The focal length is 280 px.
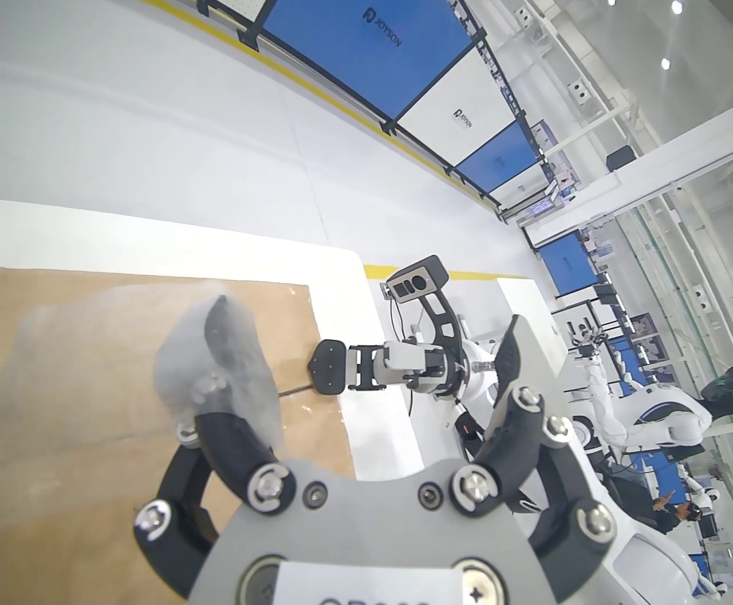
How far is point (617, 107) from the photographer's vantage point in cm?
441.2

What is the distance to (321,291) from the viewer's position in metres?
0.569

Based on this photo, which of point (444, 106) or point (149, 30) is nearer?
point (149, 30)

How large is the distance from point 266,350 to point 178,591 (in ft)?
0.738

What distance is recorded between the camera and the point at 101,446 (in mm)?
165

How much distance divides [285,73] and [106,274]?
238.1 centimetres

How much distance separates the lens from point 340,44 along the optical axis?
1.927 meters

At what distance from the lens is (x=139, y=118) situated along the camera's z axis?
3.374ft

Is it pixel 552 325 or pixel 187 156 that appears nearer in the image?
pixel 187 156

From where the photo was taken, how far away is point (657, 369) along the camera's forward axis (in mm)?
4556

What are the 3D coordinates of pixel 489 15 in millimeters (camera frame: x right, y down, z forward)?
(2046, -5104, 4462)

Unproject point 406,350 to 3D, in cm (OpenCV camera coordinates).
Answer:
(2.7, 3.9, 22.2)

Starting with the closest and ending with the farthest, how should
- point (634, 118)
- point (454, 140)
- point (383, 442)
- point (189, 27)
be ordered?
1. point (383, 442)
2. point (189, 27)
3. point (454, 140)
4. point (634, 118)

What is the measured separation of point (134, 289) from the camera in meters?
0.209

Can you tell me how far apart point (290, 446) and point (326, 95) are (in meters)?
2.686

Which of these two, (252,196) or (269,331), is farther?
(252,196)

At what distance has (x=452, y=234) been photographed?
306.9cm

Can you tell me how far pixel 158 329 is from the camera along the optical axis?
211mm

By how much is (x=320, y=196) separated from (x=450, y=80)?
1.916 m

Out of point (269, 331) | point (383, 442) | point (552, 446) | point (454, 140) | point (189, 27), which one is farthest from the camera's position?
point (454, 140)

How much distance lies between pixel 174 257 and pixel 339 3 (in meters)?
2.280

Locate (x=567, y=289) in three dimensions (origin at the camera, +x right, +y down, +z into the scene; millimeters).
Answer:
(4075, -271, 5661)

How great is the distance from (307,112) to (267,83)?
1.010 feet
